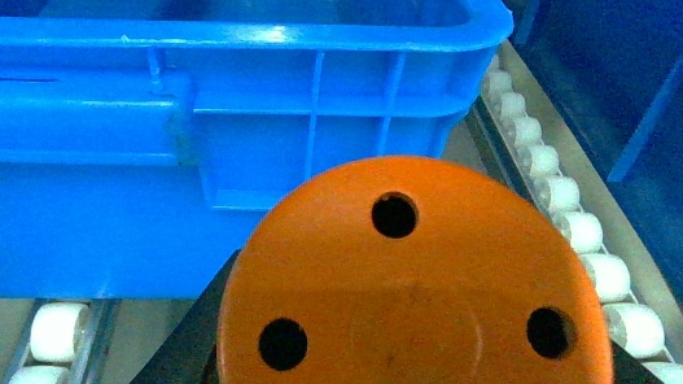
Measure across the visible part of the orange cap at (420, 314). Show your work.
Actual size ~ 4.8 cm
Edge pixels: (219, 314), (603, 314)
Size in the image = 603 - 219 = 384 px
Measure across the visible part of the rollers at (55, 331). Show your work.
Actual size ~ 2.5 cm
Edge pixels: (32, 330), (81, 333)
Size in the image = sqrt((81 - 32)**2 + (333 - 330)**2) = 49 px
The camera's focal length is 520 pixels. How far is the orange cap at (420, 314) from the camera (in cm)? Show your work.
Distance from the camera = focal length * actual size / size in the image = 520 * 4.8 / 384 = 6.5 cm
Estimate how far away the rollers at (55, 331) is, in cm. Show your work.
Distance from the camera = focal length * actual size / size in the image = 520 * 2.5 / 49 = 26.5 cm
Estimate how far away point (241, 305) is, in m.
0.066
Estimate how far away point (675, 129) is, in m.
0.296
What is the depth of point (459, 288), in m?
0.064
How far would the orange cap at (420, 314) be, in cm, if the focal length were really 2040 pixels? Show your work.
Distance from the camera = focal length * actual size / size in the image = 2040 * 4.8 / 384 = 25.5 cm
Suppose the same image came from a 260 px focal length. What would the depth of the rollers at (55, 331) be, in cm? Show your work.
Distance from the camera = focal length * actual size / size in the image = 260 * 2.5 / 49 = 13.3 cm
